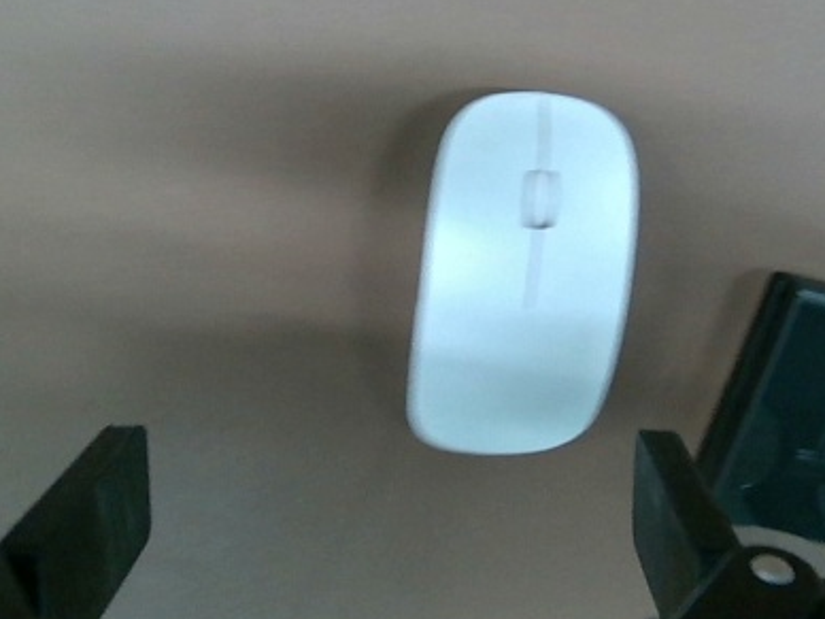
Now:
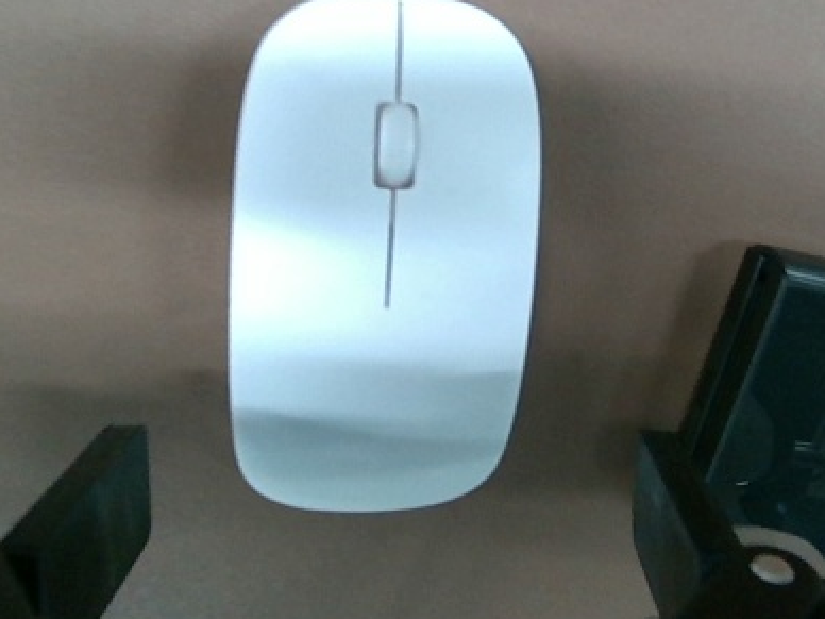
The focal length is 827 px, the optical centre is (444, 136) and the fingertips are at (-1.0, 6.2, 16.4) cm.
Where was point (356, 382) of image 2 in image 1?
[503, 358]
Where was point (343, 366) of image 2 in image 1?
[496, 347]
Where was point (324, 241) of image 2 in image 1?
[486, 262]
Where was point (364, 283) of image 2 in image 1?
[512, 293]
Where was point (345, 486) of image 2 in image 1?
[482, 433]
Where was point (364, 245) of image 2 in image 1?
[513, 266]
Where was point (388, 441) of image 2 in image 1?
[517, 402]
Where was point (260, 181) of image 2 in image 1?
[447, 220]
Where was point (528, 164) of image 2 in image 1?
[624, 219]
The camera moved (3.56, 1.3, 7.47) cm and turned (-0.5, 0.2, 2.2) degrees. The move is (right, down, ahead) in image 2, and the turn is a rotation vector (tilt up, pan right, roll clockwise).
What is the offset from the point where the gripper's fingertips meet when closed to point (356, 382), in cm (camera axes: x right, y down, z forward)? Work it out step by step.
Same point in image 1: (503, 358)
Lens distortion: small
Without the rotation = (503, 358) rotated by (0.5, -0.2, -2.2) degrees = (508, 348)
Disparity in x = 508 − 356 = 152 px
Pixels from centre = 508 − 444 = 64 px
Depth = (focal length × move right − pixels from centre × move ahead) ÷ disparity = (827 × 3.56 − 64 × 7.47) ÷ 152 = (2944.12 − 478.08) ÷ 152 = 2466.04 ÷ 152 = 16.2 cm
Right of the camera = (x − centre x) × depth ÷ focal length = (356 − 444) × 16.2 ÷ 827 = -1.7 cm
Down from the camera = (y − centre y) × depth ÷ focal length = (382 − 136) × 16.2 ÷ 827 = 4.8 cm
From the fingertips = (right, down, depth) − fingertips = (-1.7, 4.8, 16.2) − (-1.0, 6.2, 16.4) = (-0.7, -1.4, -0.2) cm
Between the fingers? maybe
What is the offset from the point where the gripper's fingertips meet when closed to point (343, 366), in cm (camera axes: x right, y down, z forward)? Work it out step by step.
Same point in image 1: (496, 347)
Lens distortion: small
Without the rotation = (496, 347) rotated by (0.5, -0.2, -2.2) degrees = (501, 337)
Disparity in x = 501 − 343 = 158 px
Pixels from centre = 501 − 444 = 57 px
Depth = (focal length × move right − pixels from centre × move ahead) ÷ disparity = (827 × 3.56 − 57 × 7.47) ÷ 158 = (2944.12 − 425.79) ÷ 158 = 2518.33 ÷ 158 = 15.9 cm
Right of the camera = (x − centre x) × depth ÷ focal length = (343 − 444) × 15.9 ÷ 827 = -1.9 cm
Down from the camera = (y − centre y) × depth ÷ focal length = (366 − 136) × 15.9 ÷ 827 = 4.4 cm
From the fingertips = (right, down, depth) − fingertips = (-1.9, 4.4, 15.9) − (-1.0, 6.2, 16.4) = (-0.9, -1.8, -0.5) cm
Between the fingers? no
